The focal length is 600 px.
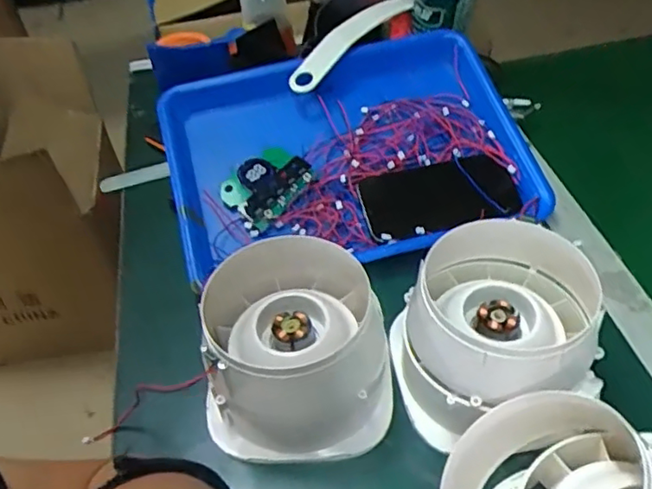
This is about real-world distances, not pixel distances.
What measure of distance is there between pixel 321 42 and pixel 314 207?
7.67 inches

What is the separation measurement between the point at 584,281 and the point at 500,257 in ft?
0.201

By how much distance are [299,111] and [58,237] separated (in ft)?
2.244

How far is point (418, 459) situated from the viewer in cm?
41.2

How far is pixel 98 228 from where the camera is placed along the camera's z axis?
3.638 feet

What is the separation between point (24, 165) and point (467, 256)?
797 millimetres

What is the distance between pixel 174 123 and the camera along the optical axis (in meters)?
0.595

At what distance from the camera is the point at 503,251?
0.455m

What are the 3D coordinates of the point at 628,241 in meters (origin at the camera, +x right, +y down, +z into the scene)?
(0.476, -0.005, 0.947)

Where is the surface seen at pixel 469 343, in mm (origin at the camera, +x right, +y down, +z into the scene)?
(90, 62, 374)

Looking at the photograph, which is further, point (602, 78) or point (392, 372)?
point (602, 78)

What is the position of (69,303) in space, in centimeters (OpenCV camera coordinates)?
(-52.0, 12.0, 122.0)

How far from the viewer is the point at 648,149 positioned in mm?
897

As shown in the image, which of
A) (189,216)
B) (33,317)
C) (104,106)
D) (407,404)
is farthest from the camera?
(104,106)

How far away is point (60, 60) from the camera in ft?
3.958

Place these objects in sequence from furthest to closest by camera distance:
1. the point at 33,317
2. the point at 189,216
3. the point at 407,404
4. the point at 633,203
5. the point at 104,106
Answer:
the point at 104,106
the point at 33,317
the point at 633,203
the point at 189,216
the point at 407,404

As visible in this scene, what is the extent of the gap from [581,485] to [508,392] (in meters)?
0.065

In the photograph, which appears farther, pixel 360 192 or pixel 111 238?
pixel 111 238

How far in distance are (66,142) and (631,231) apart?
1095mm

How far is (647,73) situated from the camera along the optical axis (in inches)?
32.95

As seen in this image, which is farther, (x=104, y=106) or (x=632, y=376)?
(x=104, y=106)

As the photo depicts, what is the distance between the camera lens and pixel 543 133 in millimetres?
883

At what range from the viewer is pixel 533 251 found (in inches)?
17.37
